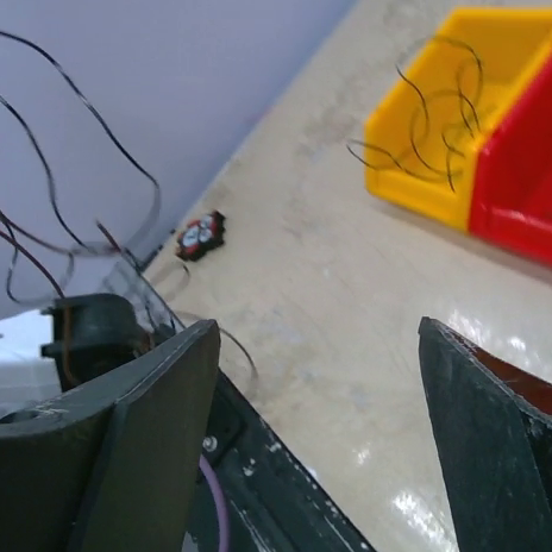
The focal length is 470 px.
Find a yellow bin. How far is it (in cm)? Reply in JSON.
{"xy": [426, 136], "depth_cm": 44.3}
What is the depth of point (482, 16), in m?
0.40
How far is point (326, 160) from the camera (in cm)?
55.1
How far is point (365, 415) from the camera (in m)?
0.37
